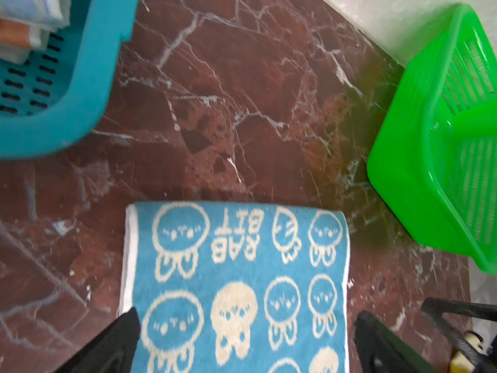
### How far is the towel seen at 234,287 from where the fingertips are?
~132 millimeters

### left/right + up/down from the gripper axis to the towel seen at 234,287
left: 9 millimeters; down: 86 millimeters

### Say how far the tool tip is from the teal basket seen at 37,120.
~110 millimeters

